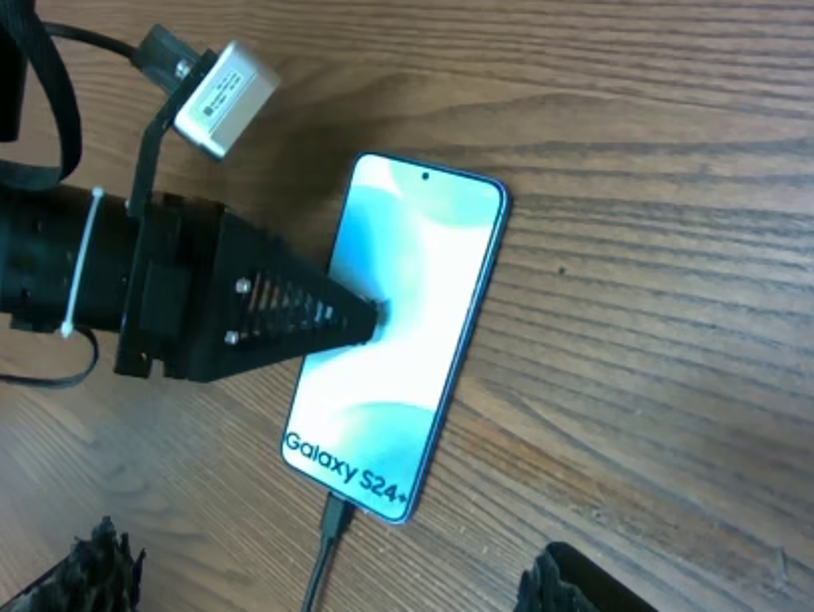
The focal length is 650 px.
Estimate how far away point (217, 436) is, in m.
0.392
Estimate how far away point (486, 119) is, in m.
0.278
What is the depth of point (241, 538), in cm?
37.7
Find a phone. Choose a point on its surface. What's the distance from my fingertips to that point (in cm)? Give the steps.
Where the fingertips would meet: at (346, 573), depth ≈ 9.5 cm
Phone: at (422, 223), depth ≈ 28.9 cm
Forward = object depth − fingertip depth = 28.9 − 9.5 = 19.4 cm
Right of the fingertips ≈ 3.3 cm
Down from the fingertips ≈ -8.4 cm
Total distance = √(forward² + right² + down²) = √(19.4² + 3.3² + (-8.4)²) = 21.4 cm
